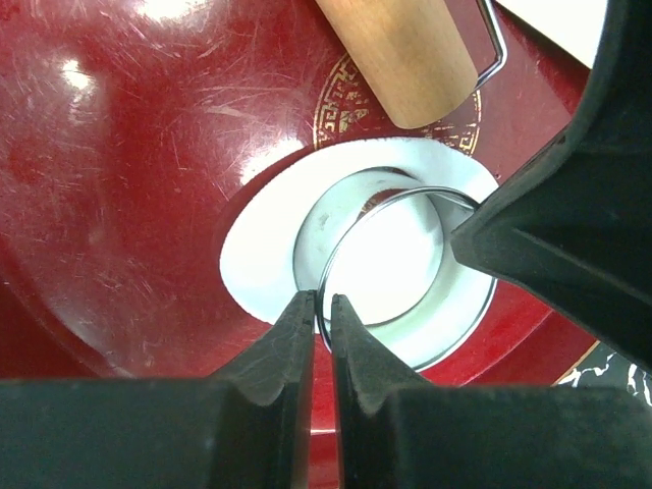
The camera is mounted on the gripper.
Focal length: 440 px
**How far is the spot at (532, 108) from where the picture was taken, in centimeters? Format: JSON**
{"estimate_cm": 18.0}

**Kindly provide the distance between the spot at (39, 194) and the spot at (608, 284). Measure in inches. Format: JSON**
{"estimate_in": 6.3}

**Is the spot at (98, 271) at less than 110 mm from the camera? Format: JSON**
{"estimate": false}

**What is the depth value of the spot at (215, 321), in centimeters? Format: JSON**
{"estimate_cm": 16.3}

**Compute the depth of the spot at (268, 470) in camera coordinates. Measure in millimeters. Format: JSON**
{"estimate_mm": 55}

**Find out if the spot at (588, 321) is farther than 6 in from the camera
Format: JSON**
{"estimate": false}

